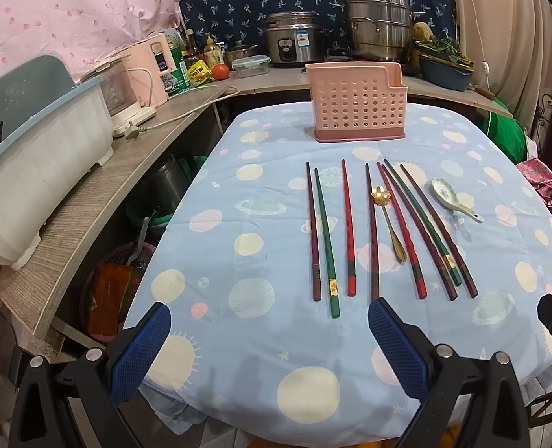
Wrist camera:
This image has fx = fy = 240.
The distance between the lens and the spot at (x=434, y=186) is 0.30 m.
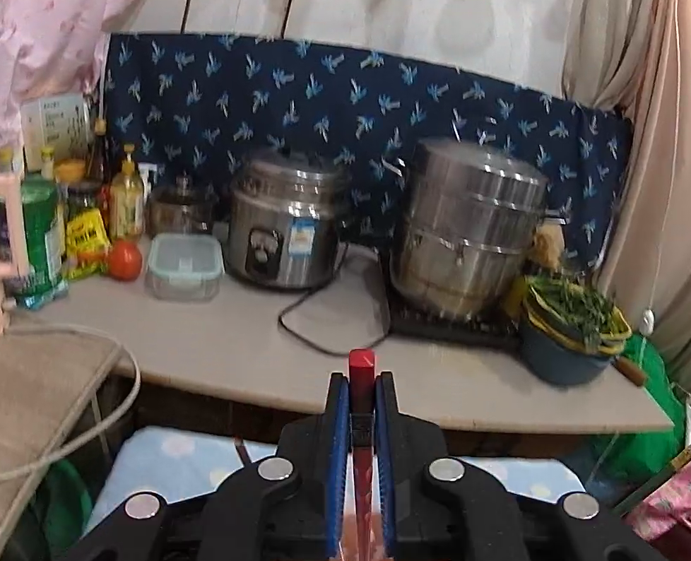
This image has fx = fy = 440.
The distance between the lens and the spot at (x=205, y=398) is 0.76 m.
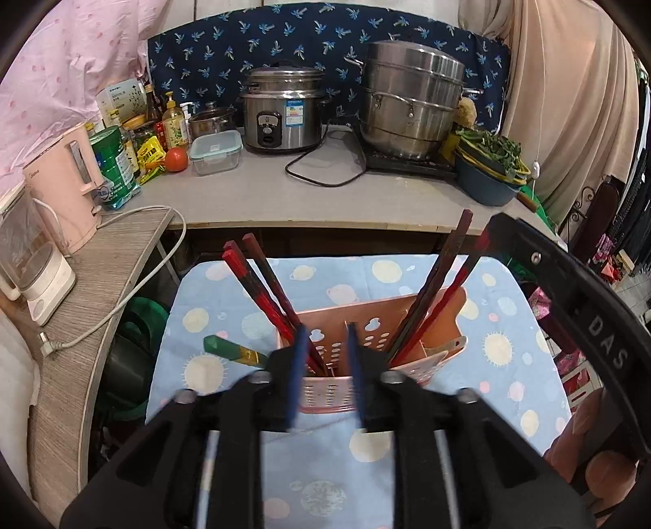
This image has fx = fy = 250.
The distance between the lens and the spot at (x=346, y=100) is 0.83 m.
